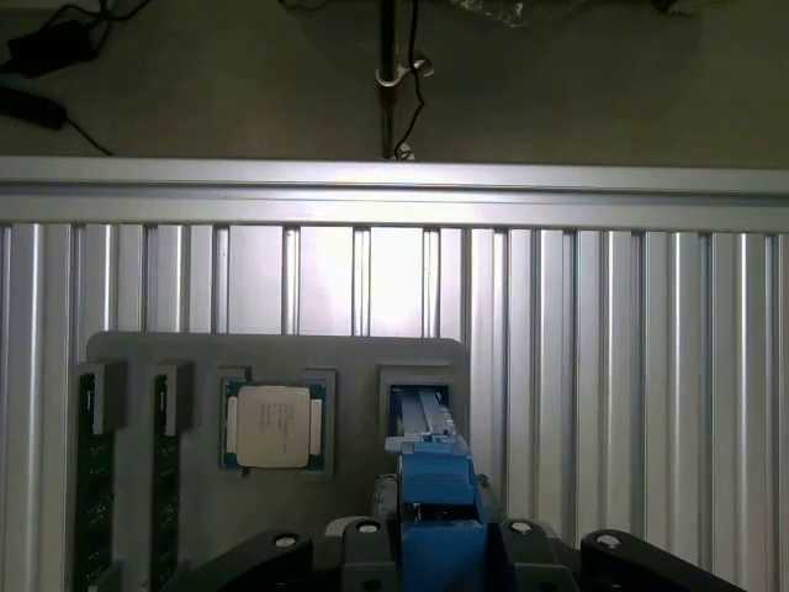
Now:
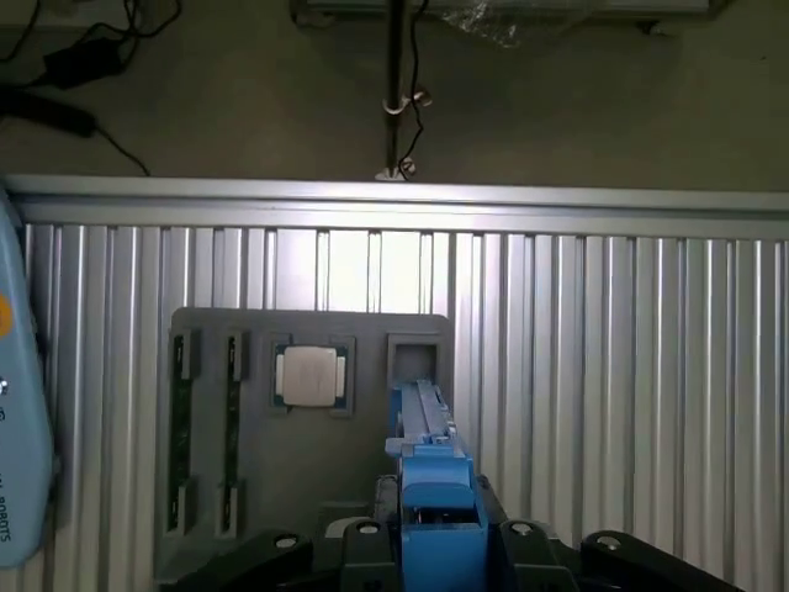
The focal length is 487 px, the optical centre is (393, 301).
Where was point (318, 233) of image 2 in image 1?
[286, 231]
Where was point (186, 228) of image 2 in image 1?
[107, 226]
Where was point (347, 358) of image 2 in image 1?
[324, 400]
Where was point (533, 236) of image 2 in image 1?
[574, 231]
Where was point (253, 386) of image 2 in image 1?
[198, 439]
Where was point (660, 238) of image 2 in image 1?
[742, 233]
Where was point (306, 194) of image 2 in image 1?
[268, 177]
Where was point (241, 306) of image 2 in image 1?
[181, 329]
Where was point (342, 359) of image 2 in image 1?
[317, 402]
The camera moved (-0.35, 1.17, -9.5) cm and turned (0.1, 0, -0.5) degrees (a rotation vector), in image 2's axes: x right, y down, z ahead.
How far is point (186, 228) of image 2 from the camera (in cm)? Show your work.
Same point in image 1: (107, 226)
Lens distortion: small
Without the rotation = (107, 226) rotated by (-0.1, 0, 0.5) degrees = (108, 224)
Shift in x = 108 − 186 = -78 px
Pixels from centre = 108 − 393 = -285 px
Depth = (focal length × move right − pixels from centre × move ahead) ÷ shift = (487 × (-0.35) − (-285) × (-9.5)) ÷ (-78) = (-170.45 − 2707.5) ÷ (-78) = -2877.95 ÷ (-78) = 36.9 cm
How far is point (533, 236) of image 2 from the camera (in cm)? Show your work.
Same point in image 1: (574, 231)
Lens distortion: small
Without the rotation = (574, 231) rotated by (-0.1, 0, 0.5) degrees = (575, 233)
Shift in x = 575 − 533 = 42 px
Pixels from centre = 575 − 393 = 182 px
Depth = (focal length × move right − pixels from centre × move ahead) ÷ shift = (487 × (-0.35) − 182 × (-9.5)) ÷ 42 = (-170.45 − (-1729)) ÷ 42 = 1558.55 ÷ 42 = 37.1 cm
